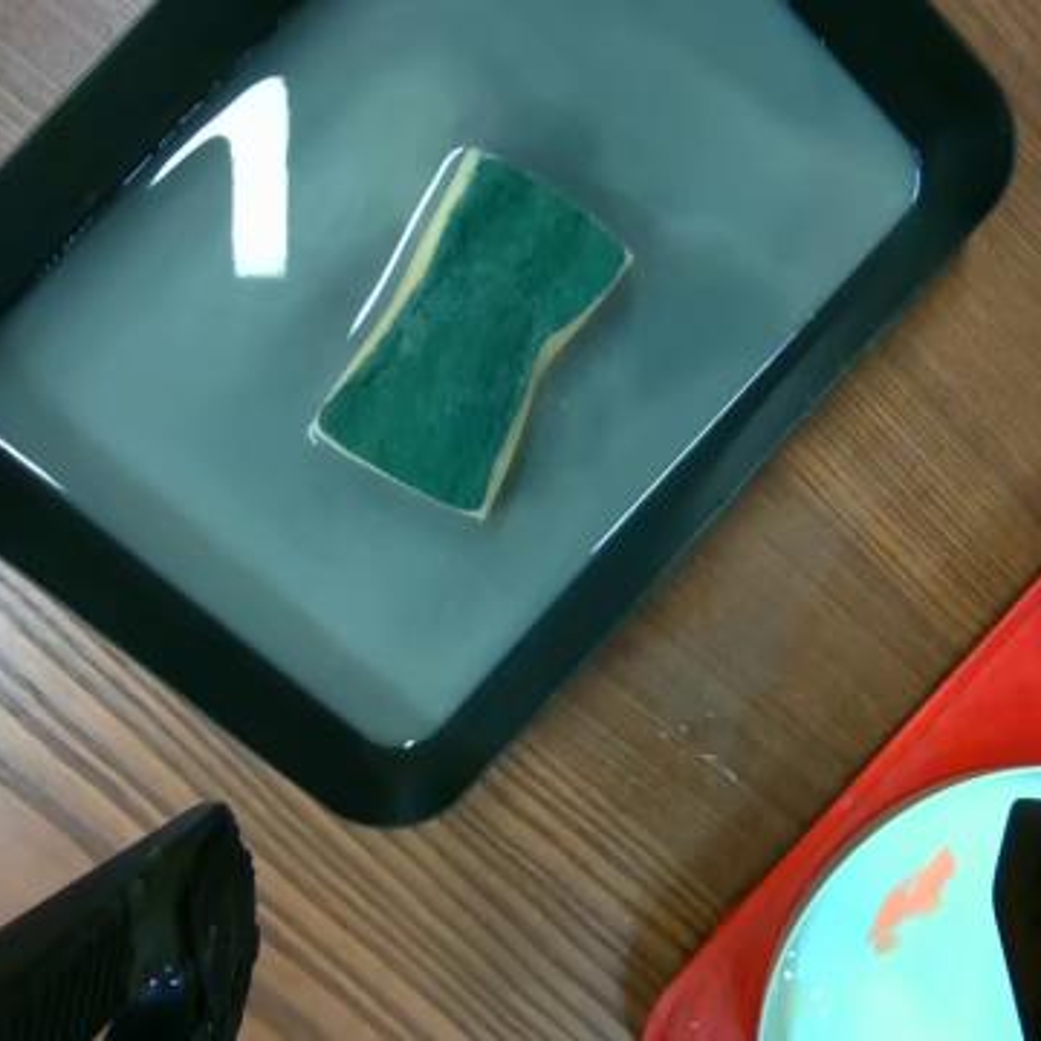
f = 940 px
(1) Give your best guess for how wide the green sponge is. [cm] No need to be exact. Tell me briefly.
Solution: The green sponge: about 5 cm.
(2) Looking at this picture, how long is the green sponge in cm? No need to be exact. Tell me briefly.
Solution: Approximately 9 cm.
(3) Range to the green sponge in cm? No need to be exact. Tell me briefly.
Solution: 25 cm or so.
